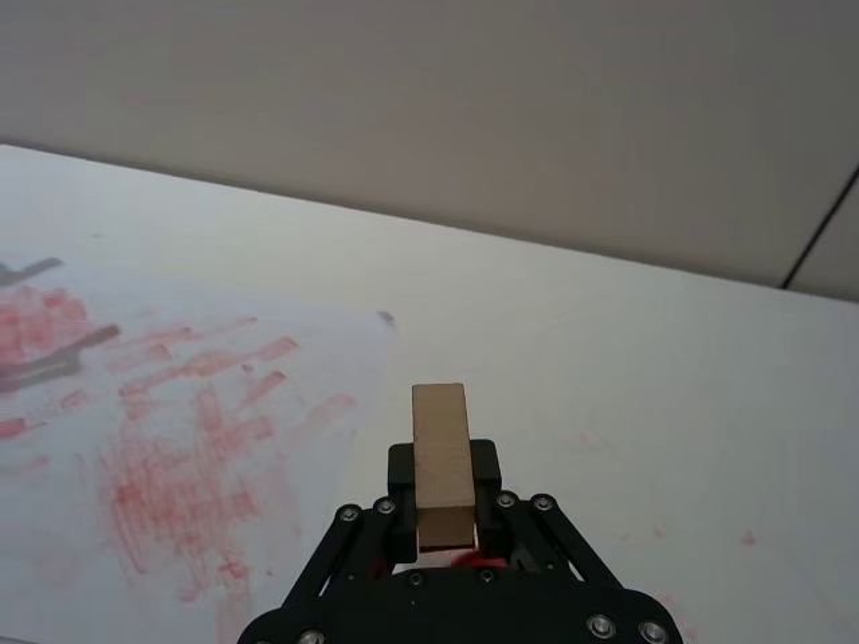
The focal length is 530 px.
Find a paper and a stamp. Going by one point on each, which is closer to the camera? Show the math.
Paper: pixel (175, 403), depth ≈ 28.4 cm
Stamp: pixel (444, 463), depth ≈ 15.9 cm
Depths: 15.9 < 28.4
Closer: stamp
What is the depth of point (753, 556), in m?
0.235
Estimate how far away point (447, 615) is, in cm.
10.1
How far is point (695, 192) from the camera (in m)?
0.353
